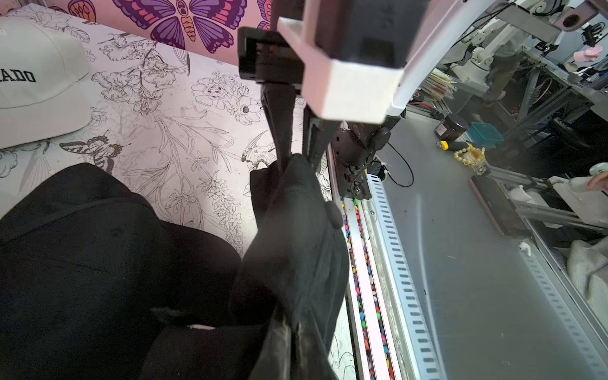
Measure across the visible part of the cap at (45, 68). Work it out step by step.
Physical size ~ 16.2 cm
Opposite edges: (45, 28), (45, 138)
Size in pixels = 138 - 28 = 110 px
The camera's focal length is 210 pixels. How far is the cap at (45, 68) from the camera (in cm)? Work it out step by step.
Depth = focal length * physical size / size in pixels = 210 * 16.2 / 110 = 30.9 cm
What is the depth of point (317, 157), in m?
0.18
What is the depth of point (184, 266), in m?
0.28
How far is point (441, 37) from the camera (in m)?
0.30
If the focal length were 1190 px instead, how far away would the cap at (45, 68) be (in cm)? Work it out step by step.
Depth = focal length * physical size / size in pixels = 1190 * 16.2 / 110 = 175.3 cm
